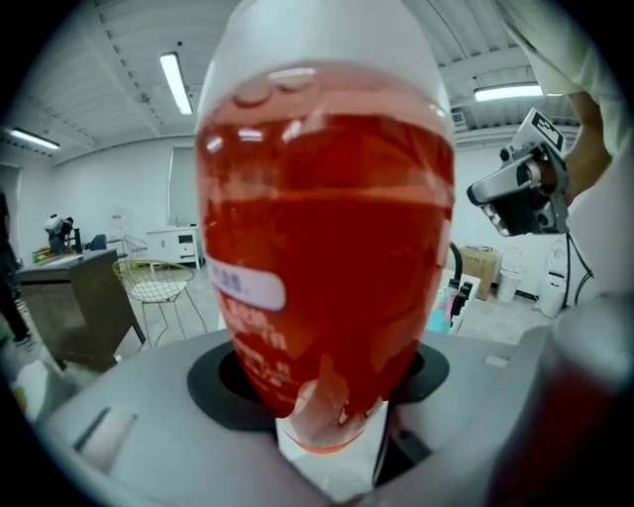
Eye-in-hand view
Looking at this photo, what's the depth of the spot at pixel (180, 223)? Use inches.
89.4 in

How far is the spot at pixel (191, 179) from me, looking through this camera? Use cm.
223.1 cm

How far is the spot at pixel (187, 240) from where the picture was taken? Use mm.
2058 mm

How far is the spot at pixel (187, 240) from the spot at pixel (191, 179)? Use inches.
49.8 in

